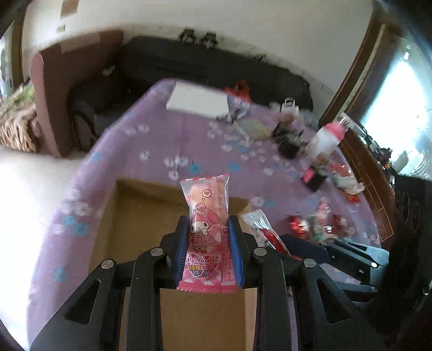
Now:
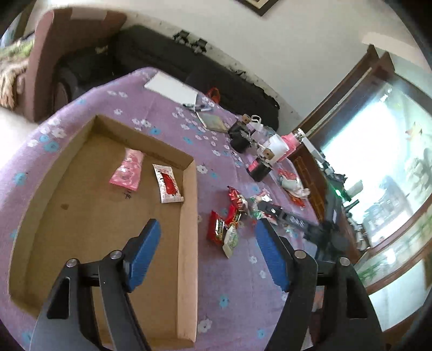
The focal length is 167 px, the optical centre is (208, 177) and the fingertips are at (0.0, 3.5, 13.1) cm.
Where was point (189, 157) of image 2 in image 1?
[243, 201]
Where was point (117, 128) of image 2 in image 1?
[147, 189]
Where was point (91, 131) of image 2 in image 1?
[119, 198]
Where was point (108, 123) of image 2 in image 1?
[135, 186]
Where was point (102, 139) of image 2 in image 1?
[135, 201]
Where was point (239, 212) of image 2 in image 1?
[303, 242]
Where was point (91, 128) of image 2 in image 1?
[117, 195]
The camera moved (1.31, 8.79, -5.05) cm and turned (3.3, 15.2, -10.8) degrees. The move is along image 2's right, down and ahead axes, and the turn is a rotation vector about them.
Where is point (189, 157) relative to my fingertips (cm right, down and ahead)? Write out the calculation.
In image 1: (243, 201)
Lens distortion: small
With the camera's turn undone = (243, 201) rotated by (-3.3, -15.2, 10.8) degrees = (193, 212)
Disparity in y = 212 - 157 = 55 px
Pixels from centre = 212 - 177 = 35 px
Depth = (focal length * move down - pixels from centre * move ahead) / disparity = (167 * 8.79 - 35 * (-5.05)) / 55 = (1467.93 - (-176.75)) / 55 = 1644.68 / 55 = 29.9 cm
Right of the camera = (x - centre x) * depth / focal length = (189 - 208) * 29.9 / 167 = -3.4 cm
Down from the camera = (y - centre y) * depth / focal length = (157 - 177) * 29.9 / 167 = -3.6 cm
Offset = (right, down, depth) - fingertips = (-3.4, -3.6, 29.9) - (0.0, 3.5, 13.1) = (-3.4, -7.1, 16.8) cm
Between the fingers? no
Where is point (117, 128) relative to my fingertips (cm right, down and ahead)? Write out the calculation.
In image 1: (147, 189)
Lens distortion: too large to triangulate
Estimated depth ~ 24.2 cm
Right of the camera ~ -15.4 cm
Down from the camera ~ -8.3 cm
Offset = (right, down, depth) - fingertips = (-15.4, -8.3, 24.2) - (0.0, 3.5, 13.1) = (-15.4, -11.8, 11.1) cm
Between the fingers? no
